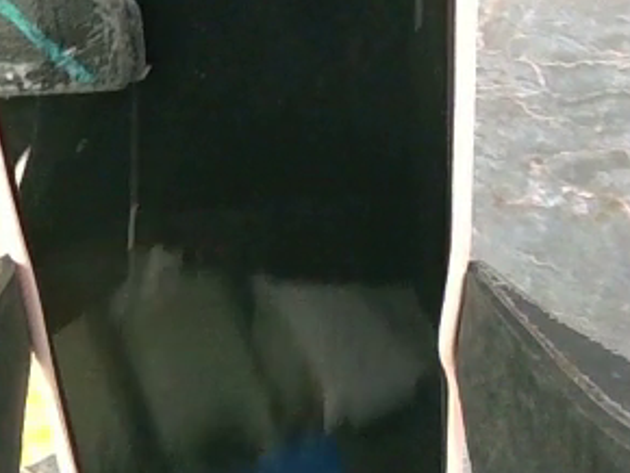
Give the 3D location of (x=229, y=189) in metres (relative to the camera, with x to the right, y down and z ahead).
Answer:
(-0.013, -0.007, 0.127)

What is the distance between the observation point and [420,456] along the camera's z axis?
152mm

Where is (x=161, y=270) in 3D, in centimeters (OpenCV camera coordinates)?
(-2.4, 0.5, 13.3)

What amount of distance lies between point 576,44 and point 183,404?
27.1 cm

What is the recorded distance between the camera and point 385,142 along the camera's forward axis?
124 mm

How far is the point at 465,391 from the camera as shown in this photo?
0.445ft

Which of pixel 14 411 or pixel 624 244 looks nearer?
pixel 14 411

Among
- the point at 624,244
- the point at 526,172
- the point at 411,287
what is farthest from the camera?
the point at 526,172

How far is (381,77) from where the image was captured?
119 millimetres

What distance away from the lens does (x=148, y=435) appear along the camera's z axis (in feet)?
0.488

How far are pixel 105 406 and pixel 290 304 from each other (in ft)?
0.125

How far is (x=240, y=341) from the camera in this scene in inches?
5.50

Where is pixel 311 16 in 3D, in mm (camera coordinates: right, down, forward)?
(0, -30, 114)

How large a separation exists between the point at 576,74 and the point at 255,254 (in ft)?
0.849

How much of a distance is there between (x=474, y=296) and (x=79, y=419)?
0.071 meters

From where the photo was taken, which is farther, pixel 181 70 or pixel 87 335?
pixel 87 335

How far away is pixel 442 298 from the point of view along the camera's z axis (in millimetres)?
137

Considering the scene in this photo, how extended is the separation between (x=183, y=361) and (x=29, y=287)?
2.8 cm

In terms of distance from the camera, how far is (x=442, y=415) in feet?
0.485

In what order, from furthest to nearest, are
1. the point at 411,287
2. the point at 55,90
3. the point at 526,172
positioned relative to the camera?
the point at 526,172 → the point at 411,287 → the point at 55,90

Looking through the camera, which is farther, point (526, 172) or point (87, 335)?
point (526, 172)

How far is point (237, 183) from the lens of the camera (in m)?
0.126

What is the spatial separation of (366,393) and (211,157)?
0.049 meters
